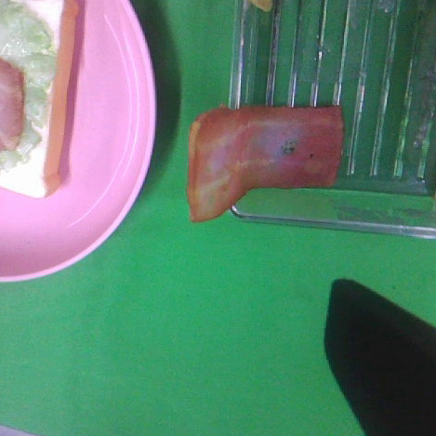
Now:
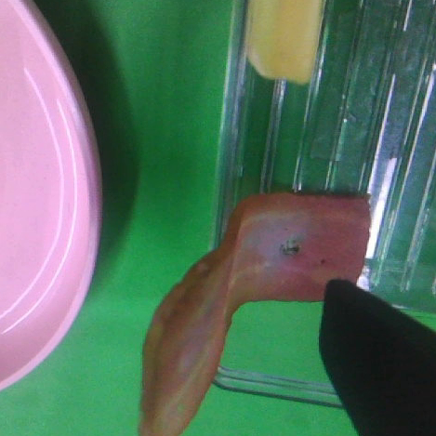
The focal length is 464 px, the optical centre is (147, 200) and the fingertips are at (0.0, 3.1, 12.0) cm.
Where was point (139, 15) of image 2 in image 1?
out of view
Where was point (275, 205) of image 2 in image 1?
[275, 115]
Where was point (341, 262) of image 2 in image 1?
[325, 155]
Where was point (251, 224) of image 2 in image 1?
[258, 126]
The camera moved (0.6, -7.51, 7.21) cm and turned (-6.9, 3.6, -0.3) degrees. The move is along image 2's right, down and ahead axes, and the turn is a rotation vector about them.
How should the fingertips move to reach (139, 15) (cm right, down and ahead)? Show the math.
Same point in image 1: out of view, so can't triangulate
Depth by eye ~ 15.9 cm
Right of the camera = (x - centre x) * depth / focal length = (139 - 147) * 15.9 / 464 = -0.3 cm
Down from the camera = (y - centre y) * depth / focal length = (15 - 200) * 15.9 / 464 = -6.3 cm
Offset = (right, down, depth) - fingertips = (-0.3, -6.3, 15.9) - (0.0, 3.1, 12.0) = (-0.3, -9.4, 3.9) cm
Would closing now pinch that exact spot? no
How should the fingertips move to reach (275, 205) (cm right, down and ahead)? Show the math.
Same point in image 1: (275, 115)
Lens distortion: small
With the camera's turn undone = (275, 115) rotated by (6.9, -3.6, 0.3) degrees = (248, 58)
Disparity in y = 58 - 205 = -147 px
Pixels from centre = 58 - 200 = -142 px
Depth = (focal length * move down - pixels from centre * move ahead) / disparity = (464 * (-7.51) - (-142) * 7.21) / (-147) = (-3484.64 - (-1023.82)) / (-147) = -2460.82 / (-147) = 16.7 cm
Right of the camera = (x - centre x) * depth / focal length = (275 - 147) * 16.7 / 464 = 4.6 cm
Down from the camera = (y - centre y) * depth / focal length = (205 - 200) * 16.7 / 464 = 0.2 cm
Offset = (right, down, depth) - fingertips = (4.6, 0.2, 16.7) - (0.0, 3.1, 12.0) = (4.6, -2.9, 4.7) cm
Would closing now pinch that exact spot? no
